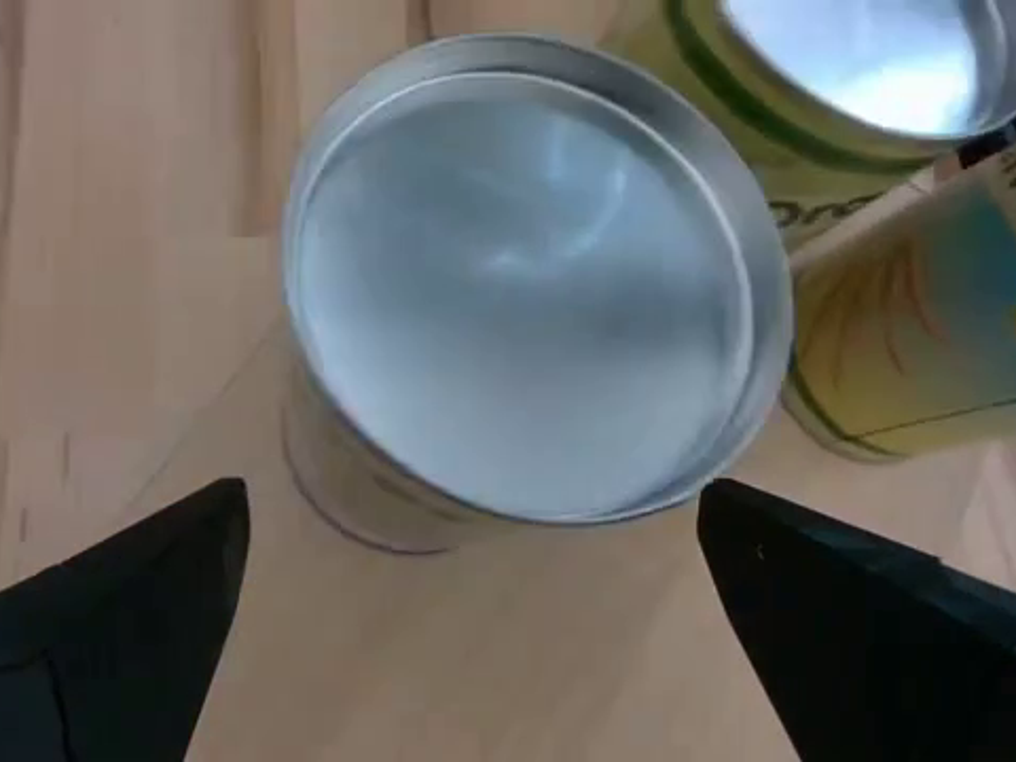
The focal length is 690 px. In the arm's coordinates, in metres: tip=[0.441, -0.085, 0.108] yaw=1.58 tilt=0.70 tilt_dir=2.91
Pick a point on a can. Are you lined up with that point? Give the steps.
Can: at (540, 299)
Spot straight below the gripper: (486, 502)
Offset right in the picture ≈ 0.002 m
Offset up in the picture ≈ 0.025 m
Picture right, in the arm's axes = (cos(yaw), sin(yaw)) = (cos(1.58), sin(1.58)) = (-0.009, 1.000)
Picture up, in the arm's axes = (-sin(yaw), cos(yaw)) = (-1.000, -0.009)
Move = offset right * picture right + offset up * picture up = 0.002 * (-0.009, 1.000) + 0.025 * (-1.000, -0.009) = (-0.025, 0.002) m
Goal = tip + move = (0.441, -0.085) + (-0.025, 0.002) = (0.416, -0.083) m
Distance to move = sqrt((-0.025)^2 + 0.002^2) = 0.025 m
Lined up (within 0.02 m)? 0.025 >= 0.02, so no
